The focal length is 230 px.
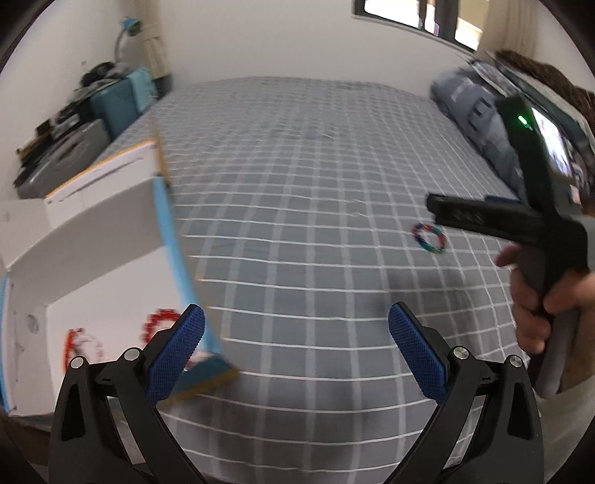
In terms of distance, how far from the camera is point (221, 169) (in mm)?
464

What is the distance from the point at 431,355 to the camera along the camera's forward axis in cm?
6.5

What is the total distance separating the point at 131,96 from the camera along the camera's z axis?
676 mm

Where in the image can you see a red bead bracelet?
(157, 325)

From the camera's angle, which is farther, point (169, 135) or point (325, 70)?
point (325, 70)

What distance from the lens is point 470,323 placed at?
0.24 metres

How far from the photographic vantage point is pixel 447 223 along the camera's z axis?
0.445 ft

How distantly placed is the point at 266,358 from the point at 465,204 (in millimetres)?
235

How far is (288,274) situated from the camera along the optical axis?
293 mm

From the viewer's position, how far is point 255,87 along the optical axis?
836mm

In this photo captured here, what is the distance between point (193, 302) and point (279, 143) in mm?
515

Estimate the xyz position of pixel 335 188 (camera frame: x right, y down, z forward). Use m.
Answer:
(0.076, -0.107, 0.424)

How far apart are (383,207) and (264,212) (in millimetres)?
210

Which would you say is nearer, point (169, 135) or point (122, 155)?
point (122, 155)

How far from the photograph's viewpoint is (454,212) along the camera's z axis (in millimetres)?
131

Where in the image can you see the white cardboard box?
(89, 238)

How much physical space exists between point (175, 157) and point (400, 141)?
0.67 m

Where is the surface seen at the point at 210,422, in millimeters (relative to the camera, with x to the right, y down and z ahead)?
(-89, 183, 172)

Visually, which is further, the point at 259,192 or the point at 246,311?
the point at 259,192
